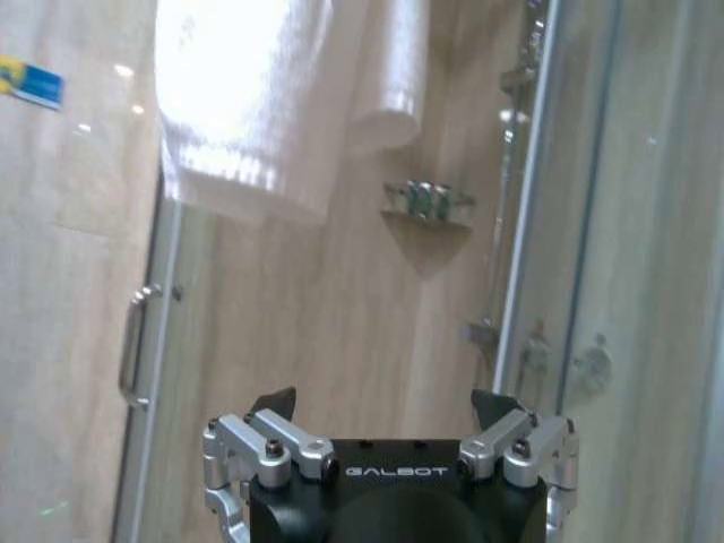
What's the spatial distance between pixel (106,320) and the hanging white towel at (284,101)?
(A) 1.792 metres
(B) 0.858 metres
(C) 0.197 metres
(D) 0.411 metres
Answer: (B) 0.858 metres
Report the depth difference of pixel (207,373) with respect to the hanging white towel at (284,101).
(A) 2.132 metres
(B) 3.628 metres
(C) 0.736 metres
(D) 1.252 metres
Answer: (C) 0.736 metres
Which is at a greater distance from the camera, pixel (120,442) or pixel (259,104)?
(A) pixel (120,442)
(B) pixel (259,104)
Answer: (A) pixel (120,442)
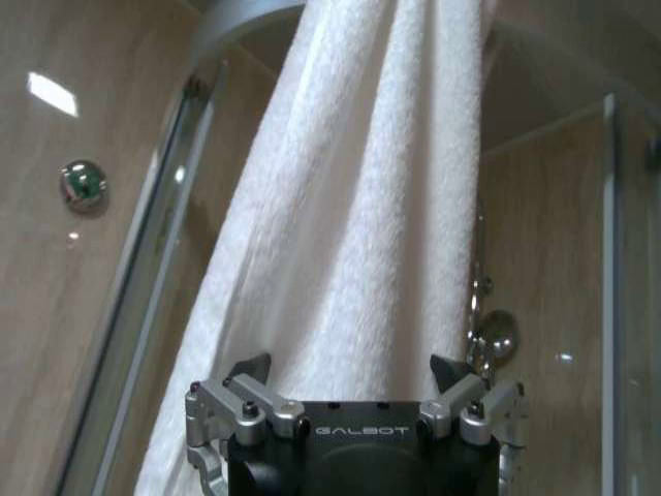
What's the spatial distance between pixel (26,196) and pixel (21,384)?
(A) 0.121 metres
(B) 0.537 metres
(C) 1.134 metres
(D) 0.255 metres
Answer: (D) 0.255 metres
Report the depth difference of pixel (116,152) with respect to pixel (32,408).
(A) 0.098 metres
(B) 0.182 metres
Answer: (A) 0.098 metres
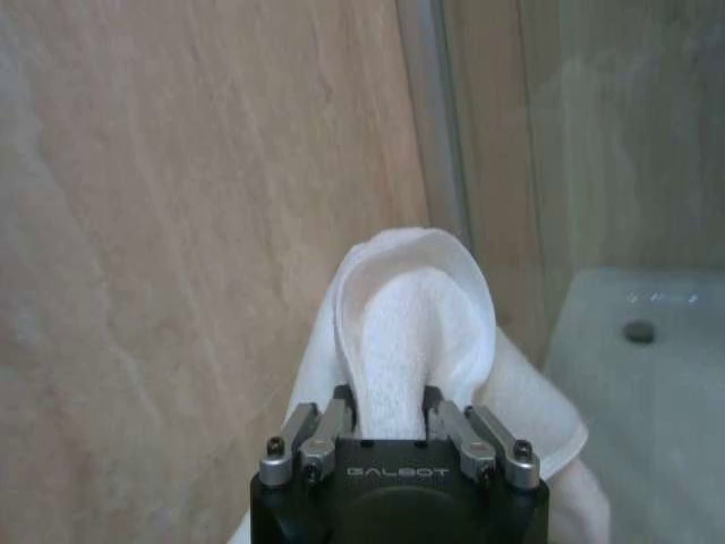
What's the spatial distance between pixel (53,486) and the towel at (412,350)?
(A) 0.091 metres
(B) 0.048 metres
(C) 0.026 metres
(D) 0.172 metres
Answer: (D) 0.172 metres
